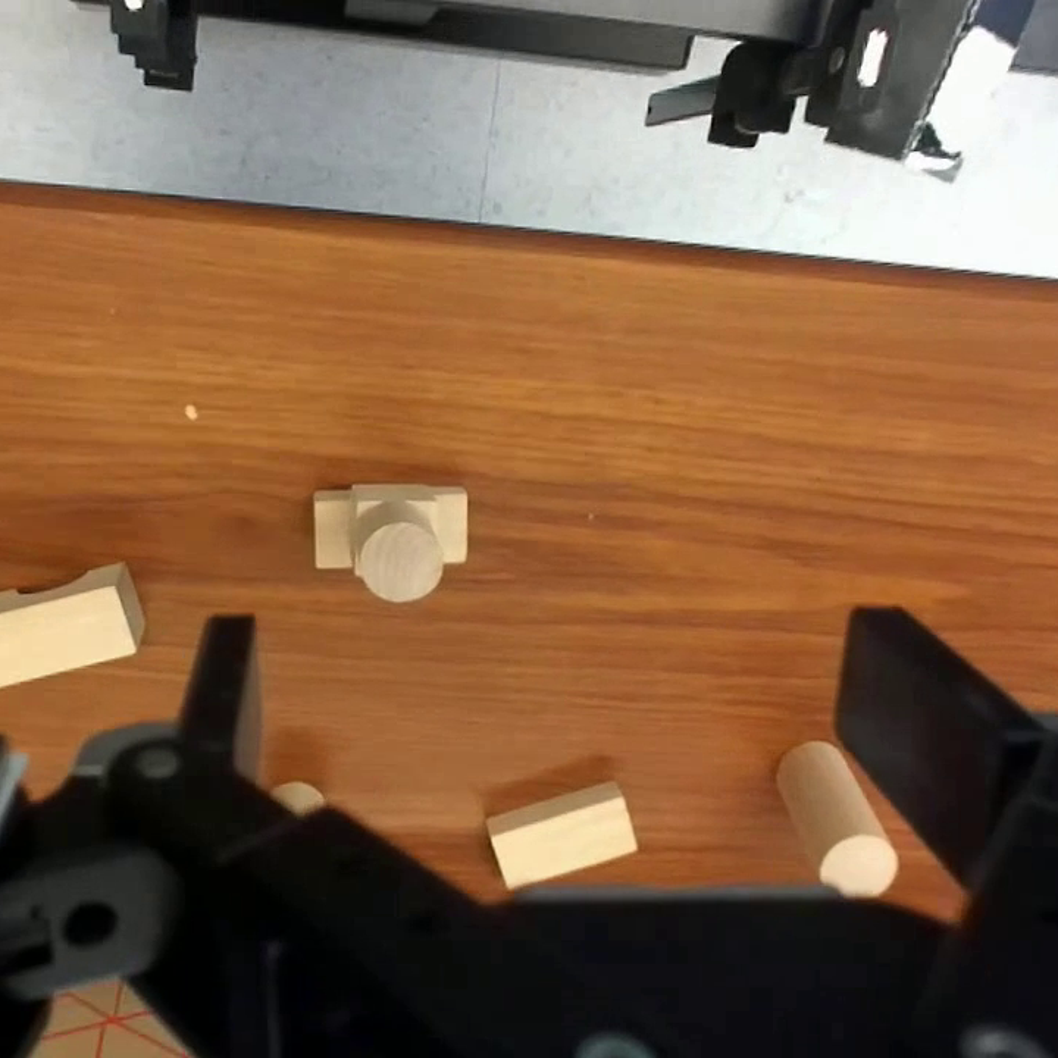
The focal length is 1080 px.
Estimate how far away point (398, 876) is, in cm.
8.9
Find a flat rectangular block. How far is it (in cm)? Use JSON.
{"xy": [563, 835], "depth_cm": 51.8}
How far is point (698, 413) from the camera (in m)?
0.452
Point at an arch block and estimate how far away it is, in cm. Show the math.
Location: (55, 628)
Opposite edges: (45, 589), (65, 672)
Size in the image = sqrt((65 - 45)^2 + (672 - 589)^2) = 85 px
True size ≈ 3.4 cm
Depth = focal length * true size / size in the image = 1080 * 3.4 / 85 = 43.2 cm
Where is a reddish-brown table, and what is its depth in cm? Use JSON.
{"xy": [682, 410], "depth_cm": 45.1}
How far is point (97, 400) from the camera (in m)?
0.433
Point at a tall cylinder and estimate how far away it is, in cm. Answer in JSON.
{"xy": [832, 816], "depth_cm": 50.0}
